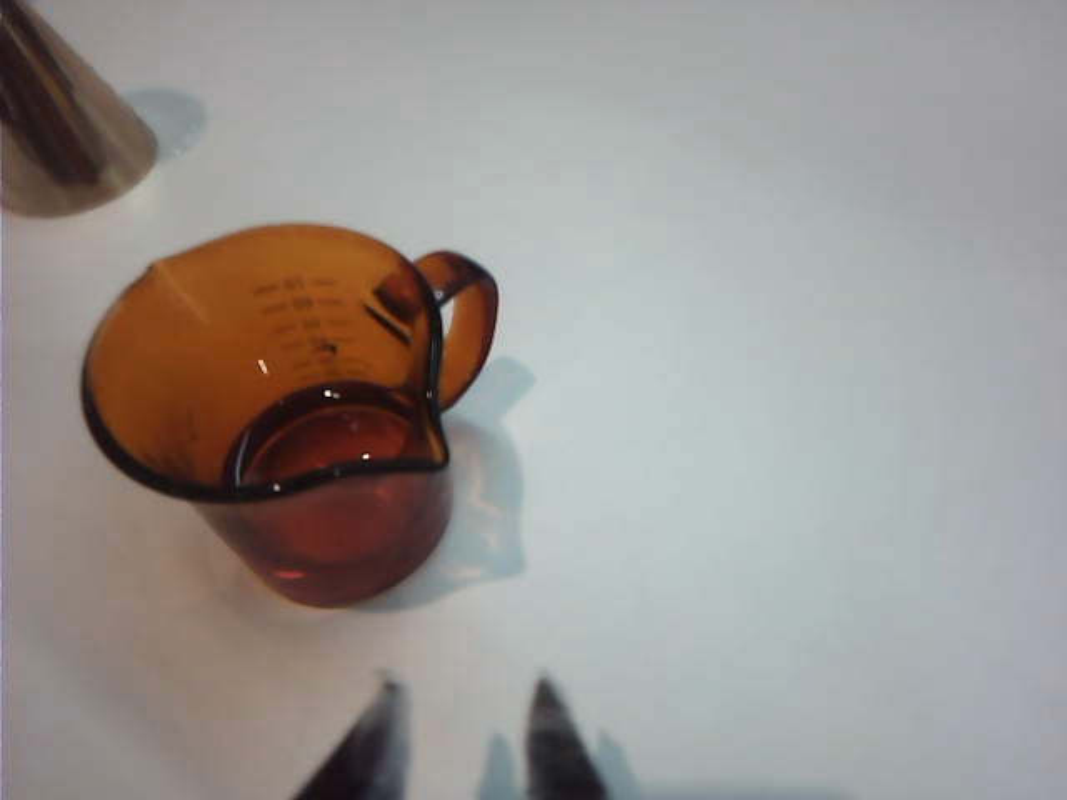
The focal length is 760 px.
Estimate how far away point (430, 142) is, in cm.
25.8
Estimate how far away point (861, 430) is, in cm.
19.1
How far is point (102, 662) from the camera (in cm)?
15.9
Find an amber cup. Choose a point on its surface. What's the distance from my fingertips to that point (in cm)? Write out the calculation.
Where the fingertips would meet: pixel (472, 692), depth ≈ 9.6 cm
Amber cup: pixel (272, 375), depth ≈ 16.5 cm
Ahead = object depth - fingertip depth = 16.5 - 9.6 = 6.9 cm
Right of the fingertips ≈ -5.0 cm
Down from the fingertips ≈ -4.2 cm
Total distance = √(ahead² + right² + down²) = √(6.9² + (-5.0)² + (-4.2)²) = 9.5 cm
